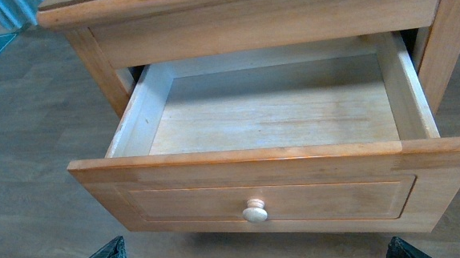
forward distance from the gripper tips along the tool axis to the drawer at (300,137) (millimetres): 308
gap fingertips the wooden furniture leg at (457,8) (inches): 14
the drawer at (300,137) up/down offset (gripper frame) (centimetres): down 10
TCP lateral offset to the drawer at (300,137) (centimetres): right 9
